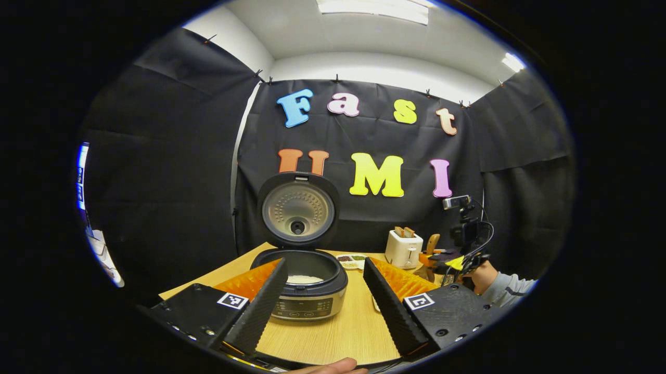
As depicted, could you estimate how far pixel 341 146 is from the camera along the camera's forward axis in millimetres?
985

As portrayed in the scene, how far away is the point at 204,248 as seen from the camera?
738 mm

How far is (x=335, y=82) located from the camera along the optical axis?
40.67 inches

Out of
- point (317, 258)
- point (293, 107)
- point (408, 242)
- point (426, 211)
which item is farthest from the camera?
point (293, 107)

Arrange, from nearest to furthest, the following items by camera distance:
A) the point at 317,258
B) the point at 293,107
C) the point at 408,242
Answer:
1. the point at 317,258
2. the point at 408,242
3. the point at 293,107

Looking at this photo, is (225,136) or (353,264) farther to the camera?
(225,136)

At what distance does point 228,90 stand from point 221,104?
14.4 centimetres

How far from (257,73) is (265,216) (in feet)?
4.68

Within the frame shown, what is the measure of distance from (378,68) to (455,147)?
101.7cm

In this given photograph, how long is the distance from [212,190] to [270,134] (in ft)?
1.88

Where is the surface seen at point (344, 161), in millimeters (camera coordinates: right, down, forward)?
(78, -182, 974)

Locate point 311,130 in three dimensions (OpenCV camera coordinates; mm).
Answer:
(-131, -426, 1009)

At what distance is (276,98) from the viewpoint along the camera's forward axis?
1052 millimetres

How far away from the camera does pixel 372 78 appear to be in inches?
41.44

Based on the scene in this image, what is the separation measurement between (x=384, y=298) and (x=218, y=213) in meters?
1.09

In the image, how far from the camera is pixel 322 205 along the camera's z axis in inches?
16.84

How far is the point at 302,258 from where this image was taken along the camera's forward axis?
0.40 meters

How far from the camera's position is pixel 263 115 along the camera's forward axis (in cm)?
103.9

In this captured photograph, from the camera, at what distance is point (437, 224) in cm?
84.9

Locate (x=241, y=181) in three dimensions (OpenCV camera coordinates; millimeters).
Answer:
(-612, -51, 1015)

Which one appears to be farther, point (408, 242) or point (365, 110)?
point (365, 110)

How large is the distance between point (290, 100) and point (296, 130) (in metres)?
0.31

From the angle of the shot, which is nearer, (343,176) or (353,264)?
(353,264)
